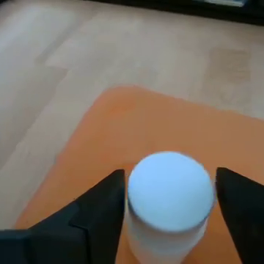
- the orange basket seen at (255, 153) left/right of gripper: right
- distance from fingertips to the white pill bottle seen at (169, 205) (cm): 2
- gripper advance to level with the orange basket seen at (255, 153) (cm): 8
